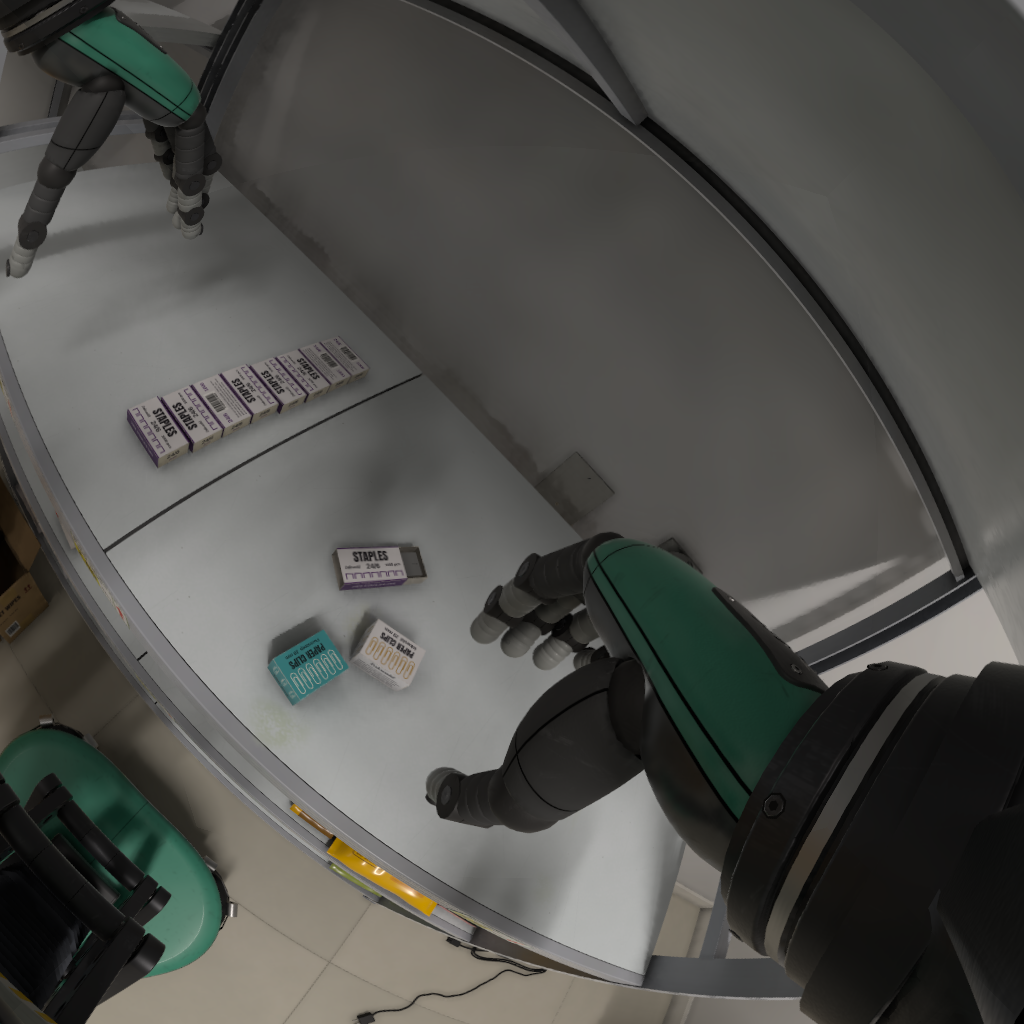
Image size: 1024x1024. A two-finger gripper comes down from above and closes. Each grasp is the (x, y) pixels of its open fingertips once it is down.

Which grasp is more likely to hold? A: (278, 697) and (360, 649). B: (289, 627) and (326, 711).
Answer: B

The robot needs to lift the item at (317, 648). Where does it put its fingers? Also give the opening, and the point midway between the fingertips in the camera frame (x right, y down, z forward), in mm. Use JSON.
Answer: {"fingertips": [[285, 640], [325, 700]], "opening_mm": 60, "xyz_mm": [-171, 131, 346]}

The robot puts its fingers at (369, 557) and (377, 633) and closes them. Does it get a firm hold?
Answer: No

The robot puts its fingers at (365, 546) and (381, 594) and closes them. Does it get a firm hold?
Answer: Yes

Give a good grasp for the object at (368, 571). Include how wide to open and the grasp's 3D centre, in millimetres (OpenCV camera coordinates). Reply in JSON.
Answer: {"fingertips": [[372, 543], [387, 597]], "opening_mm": 59, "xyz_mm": [-132, 57, 449]}

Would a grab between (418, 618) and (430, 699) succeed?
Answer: No

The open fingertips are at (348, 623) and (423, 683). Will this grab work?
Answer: Yes

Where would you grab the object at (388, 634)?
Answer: [[379, 616], [389, 702]]

